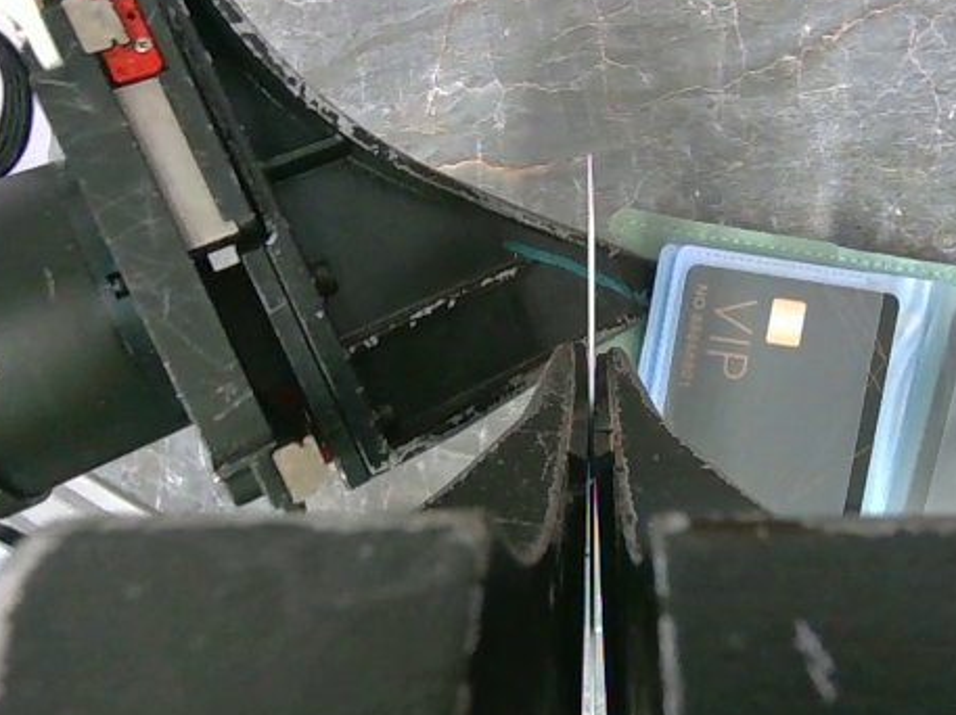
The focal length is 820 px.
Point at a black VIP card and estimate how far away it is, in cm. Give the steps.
Position in the image: (777, 379)
Edges: (670, 371), (878, 411)
Size in pixels = √((878 - 670)² + (411 - 371)²) = 212 px
True size ≈ 5.8 cm
Distance = focal length × true size / size in pixels = 820 × 5.8 / 212 = 22.4 cm
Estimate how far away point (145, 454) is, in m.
0.395
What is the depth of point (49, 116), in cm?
12.7
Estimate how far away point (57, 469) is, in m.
0.143
